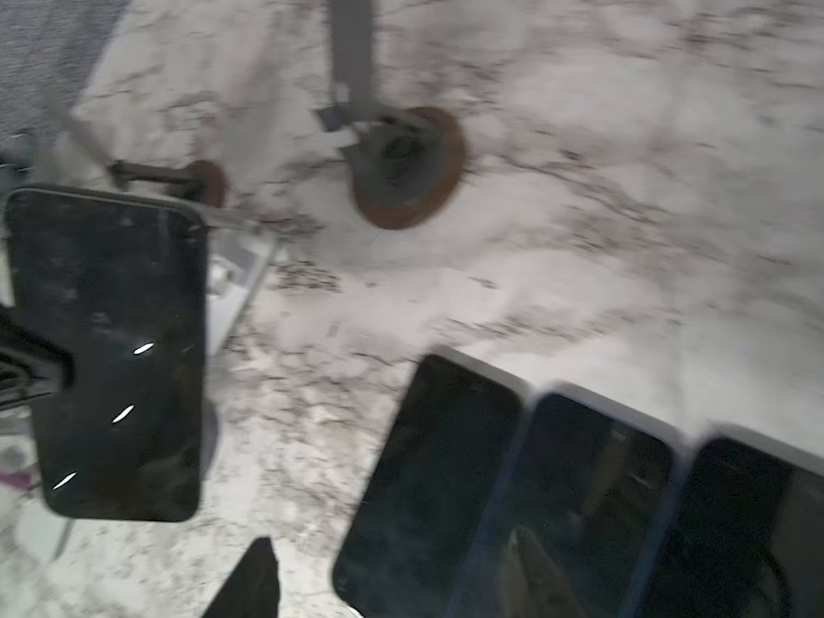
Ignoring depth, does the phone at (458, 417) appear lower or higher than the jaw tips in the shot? higher
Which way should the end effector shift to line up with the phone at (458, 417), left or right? right
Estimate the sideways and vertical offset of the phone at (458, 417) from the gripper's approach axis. right 5.3 cm / down 9.3 cm
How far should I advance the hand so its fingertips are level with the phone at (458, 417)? 15.1 cm
